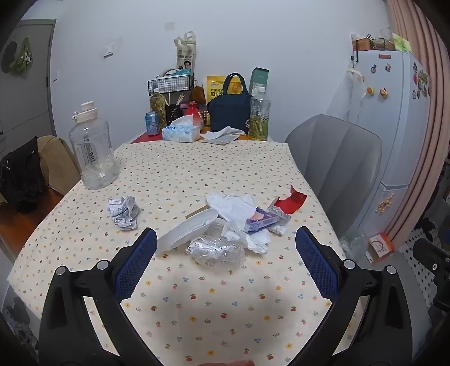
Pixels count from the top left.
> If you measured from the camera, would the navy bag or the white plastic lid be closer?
white plastic lid
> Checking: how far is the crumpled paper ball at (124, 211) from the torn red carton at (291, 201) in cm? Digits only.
33.5
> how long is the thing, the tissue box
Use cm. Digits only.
15.4
